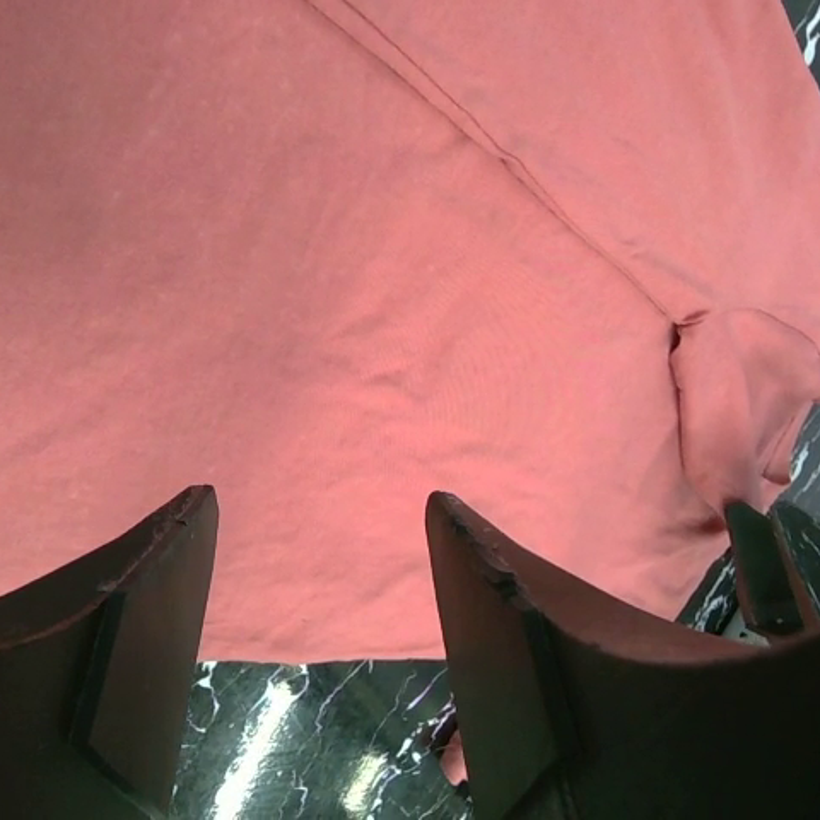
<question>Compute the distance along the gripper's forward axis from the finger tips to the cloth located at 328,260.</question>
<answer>4.3 in along the approach axis.</answer>
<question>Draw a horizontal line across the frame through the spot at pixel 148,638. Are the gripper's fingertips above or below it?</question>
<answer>In the frame, the gripper's fingertips are above the spot at pixel 148,638.</answer>
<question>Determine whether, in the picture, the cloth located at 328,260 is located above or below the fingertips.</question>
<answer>The cloth located at 328,260 appears above the fingertips in the picture.</answer>
